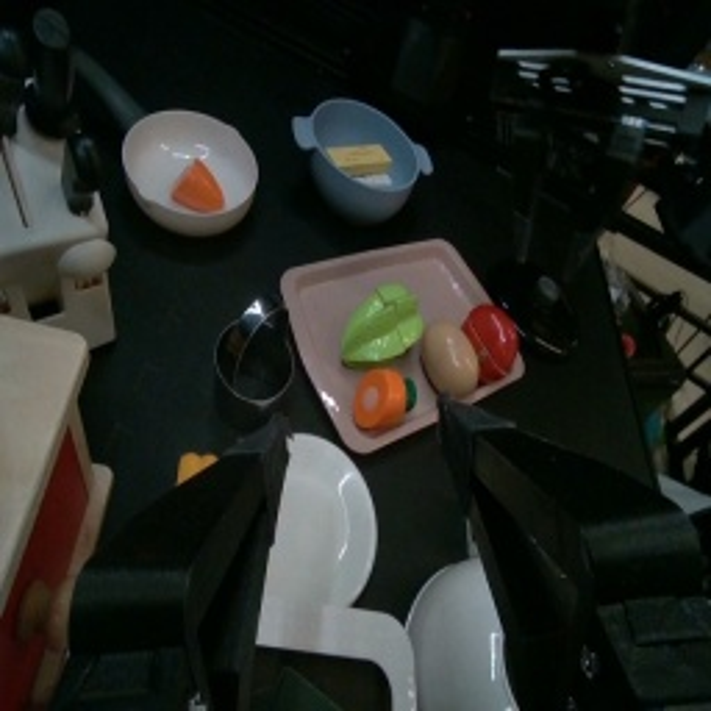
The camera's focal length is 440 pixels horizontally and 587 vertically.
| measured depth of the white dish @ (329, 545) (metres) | 0.315 |
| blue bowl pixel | (362, 201) |
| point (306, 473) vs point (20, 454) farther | point (306, 473) |
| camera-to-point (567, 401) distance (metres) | 0.484 |
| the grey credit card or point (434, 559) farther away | No grey credit card visible |
